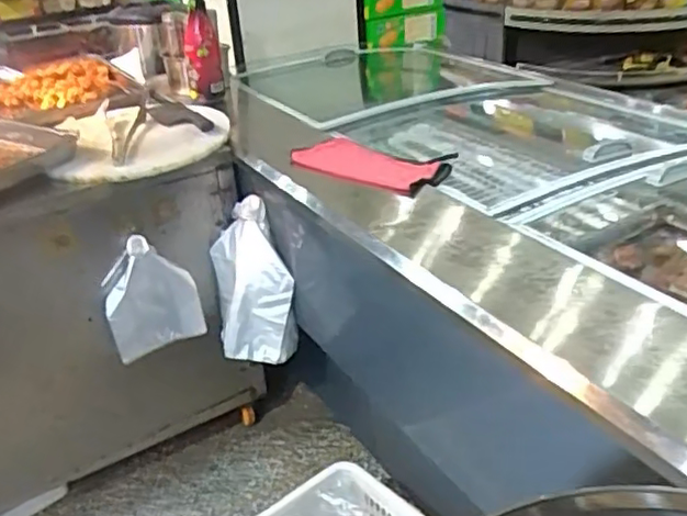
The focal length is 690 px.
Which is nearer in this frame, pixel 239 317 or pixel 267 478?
pixel 239 317

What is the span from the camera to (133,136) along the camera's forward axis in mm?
1530

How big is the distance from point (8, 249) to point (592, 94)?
1.56 meters

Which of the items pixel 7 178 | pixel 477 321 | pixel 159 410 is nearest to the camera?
pixel 477 321

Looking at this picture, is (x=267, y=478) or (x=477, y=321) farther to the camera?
(x=267, y=478)

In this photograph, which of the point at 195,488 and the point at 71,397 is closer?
the point at 71,397

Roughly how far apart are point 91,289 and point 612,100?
148.8cm

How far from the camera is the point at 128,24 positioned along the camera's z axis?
92.05 inches

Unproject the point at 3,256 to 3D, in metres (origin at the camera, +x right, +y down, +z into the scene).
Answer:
(-0.689, -0.003, 1.379)

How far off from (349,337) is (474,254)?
22.34 inches

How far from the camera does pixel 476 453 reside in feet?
4.93

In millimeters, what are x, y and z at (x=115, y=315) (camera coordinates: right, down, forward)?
(-488, 123, 1462)

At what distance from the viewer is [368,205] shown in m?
1.22

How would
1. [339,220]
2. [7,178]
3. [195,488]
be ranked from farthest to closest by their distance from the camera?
[195,488] > [7,178] > [339,220]

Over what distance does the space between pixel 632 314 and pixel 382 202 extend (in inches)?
17.79

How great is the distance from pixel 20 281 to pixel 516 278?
100.8 cm

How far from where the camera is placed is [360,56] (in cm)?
229.9

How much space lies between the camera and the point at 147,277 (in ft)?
4.79

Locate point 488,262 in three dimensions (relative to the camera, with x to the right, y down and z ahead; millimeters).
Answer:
(211, 7, 1011)

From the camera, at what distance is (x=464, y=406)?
1.48 meters

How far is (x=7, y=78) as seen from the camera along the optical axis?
212.6cm

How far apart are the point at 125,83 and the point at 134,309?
821 mm

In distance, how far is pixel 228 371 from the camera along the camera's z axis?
67.39 inches
